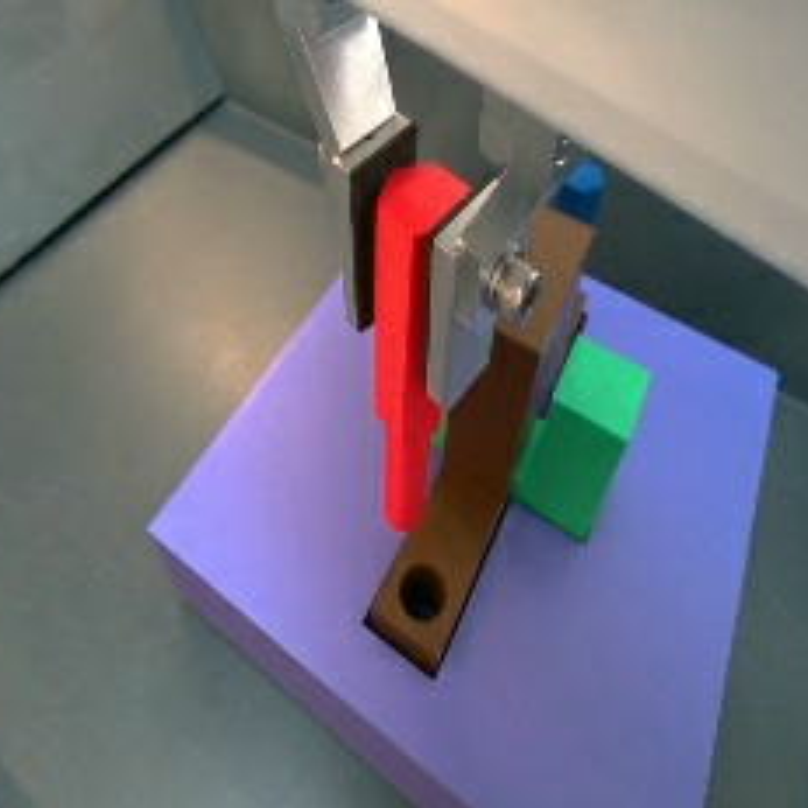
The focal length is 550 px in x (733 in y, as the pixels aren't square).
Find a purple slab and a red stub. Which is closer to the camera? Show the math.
Purple slab: pixel (564, 736), depth ≈ 20.3 cm
Red stub: pixel (414, 204), depth ≈ 12.6 cm
Compare the depths: 12.6 < 20.3
Closer to the camera: red stub
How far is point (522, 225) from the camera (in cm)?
11.2
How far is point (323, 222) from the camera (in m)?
0.422
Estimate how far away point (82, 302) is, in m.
0.377
